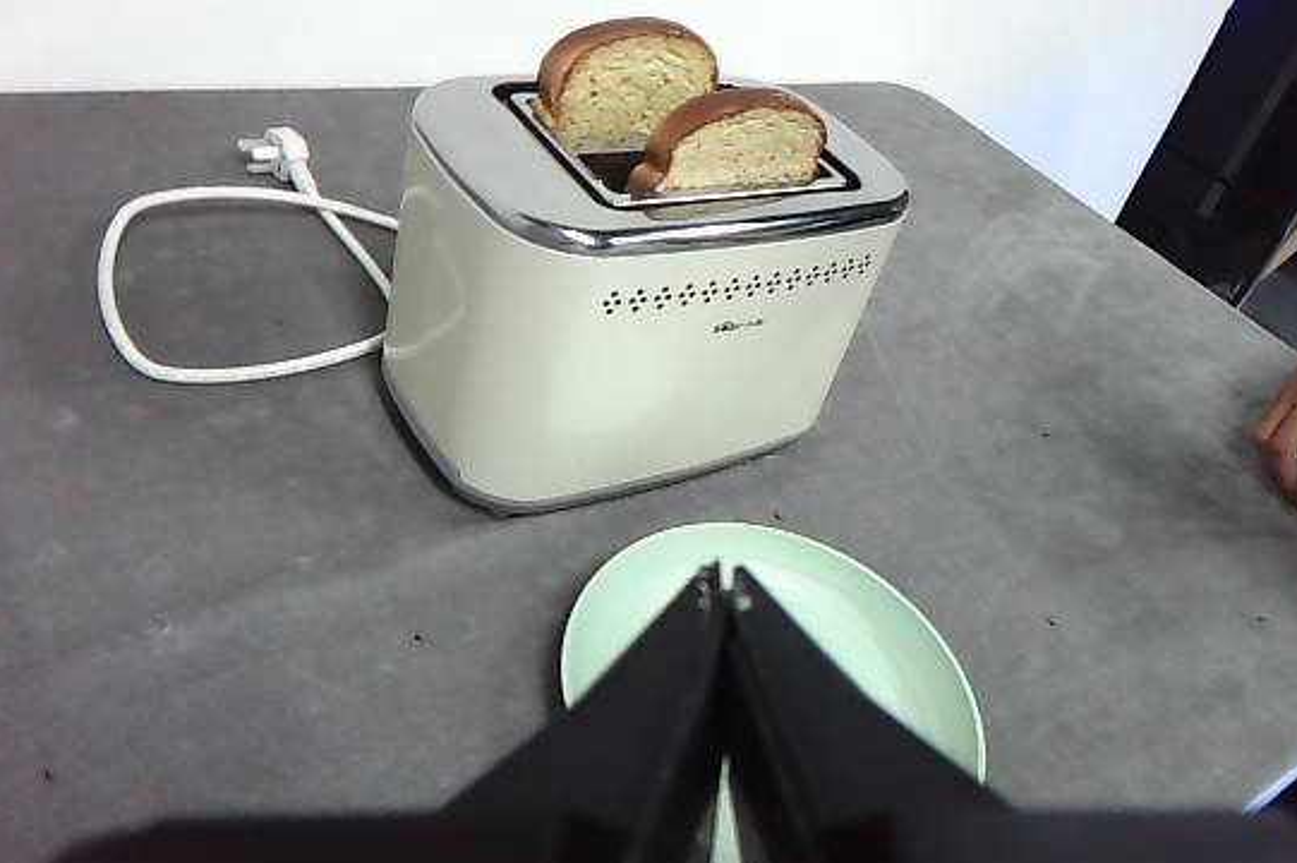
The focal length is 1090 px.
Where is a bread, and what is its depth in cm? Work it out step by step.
Pixel: (617, 75)
Endpoints: (555, 131), (680, 27)
Apparent size = √((680 - 555)² + (131 - 27)²) = 163 px
Physical size ≈ 8.3 cm
Distance = focal length · physical size / apparent size = 1090 · 8.3 / 163 = 55.5 cm
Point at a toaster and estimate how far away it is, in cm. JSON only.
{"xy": [595, 339], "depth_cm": 49.0}
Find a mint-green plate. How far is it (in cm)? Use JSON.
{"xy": [866, 626], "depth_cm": 55.4}
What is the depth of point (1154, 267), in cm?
105.0
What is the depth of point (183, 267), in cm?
65.4
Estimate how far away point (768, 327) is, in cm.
55.4
